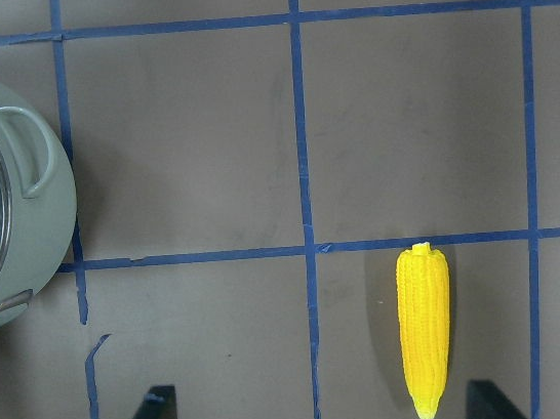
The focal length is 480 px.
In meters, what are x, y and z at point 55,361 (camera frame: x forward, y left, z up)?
(0.509, 0.241, -0.164)

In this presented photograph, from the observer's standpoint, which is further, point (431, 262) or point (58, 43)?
point (58, 43)

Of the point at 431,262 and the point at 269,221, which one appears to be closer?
the point at 431,262

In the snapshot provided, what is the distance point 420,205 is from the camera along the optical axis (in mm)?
497

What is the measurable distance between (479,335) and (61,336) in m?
0.448

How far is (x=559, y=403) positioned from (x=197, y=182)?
45.7cm

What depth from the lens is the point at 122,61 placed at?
48.9cm

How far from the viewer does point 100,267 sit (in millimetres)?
502

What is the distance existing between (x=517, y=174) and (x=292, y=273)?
255mm

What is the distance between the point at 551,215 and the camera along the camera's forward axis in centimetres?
49.6

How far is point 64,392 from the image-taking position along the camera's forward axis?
0.511 m

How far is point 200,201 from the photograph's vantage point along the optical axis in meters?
0.498

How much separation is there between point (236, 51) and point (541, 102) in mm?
316

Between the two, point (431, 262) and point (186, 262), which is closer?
point (431, 262)

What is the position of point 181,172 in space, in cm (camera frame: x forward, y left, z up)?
(49.6, 10.3, 3.8)

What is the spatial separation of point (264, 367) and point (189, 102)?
0.290m

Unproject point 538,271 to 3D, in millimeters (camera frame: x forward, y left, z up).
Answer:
(500, -274, -66)

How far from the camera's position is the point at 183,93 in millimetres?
491

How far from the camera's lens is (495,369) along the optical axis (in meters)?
0.507

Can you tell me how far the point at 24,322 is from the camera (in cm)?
50.7

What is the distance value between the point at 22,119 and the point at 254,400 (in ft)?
1.165
